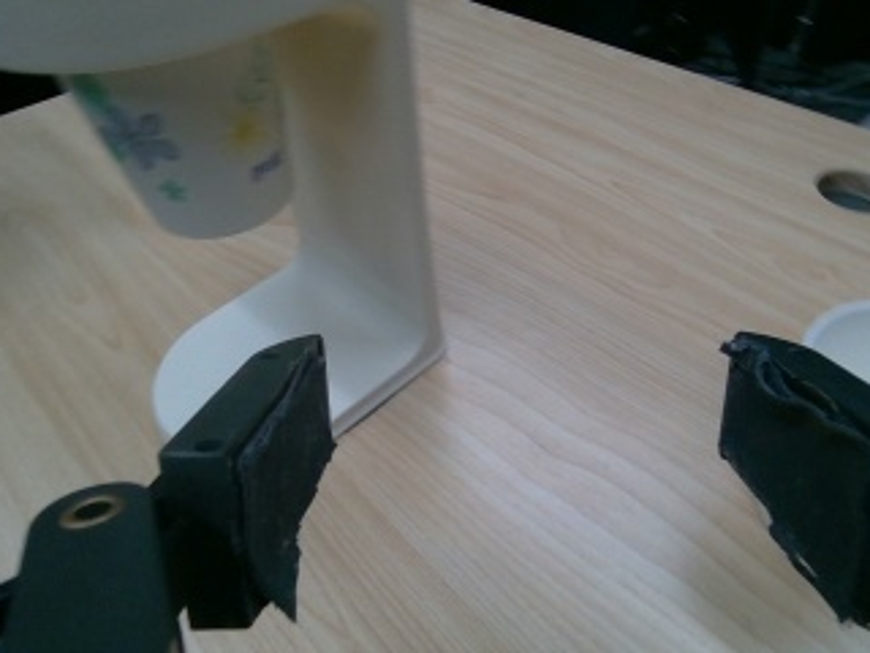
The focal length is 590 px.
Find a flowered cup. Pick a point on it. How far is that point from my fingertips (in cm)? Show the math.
Where the fingertips would meet: at (521, 360), depth: about 11.2 cm
Flowered cup: at (205, 134), depth: about 17.5 cm
Ahead = object depth - fingertip depth = 17.5 - 11.2 = 6.3 cm
Right of the fingertips: about -8.9 cm
Down from the fingertips: about -6.3 cm
Distance = sqrt(ahead^2 + right^2 + down^2) = sqrt(6.3^2 + (-8.9)^2 + (-6.3)^2) = 12.6 cm
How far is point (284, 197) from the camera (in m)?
0.208
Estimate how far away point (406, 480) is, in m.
0.250
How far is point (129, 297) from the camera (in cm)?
33.1
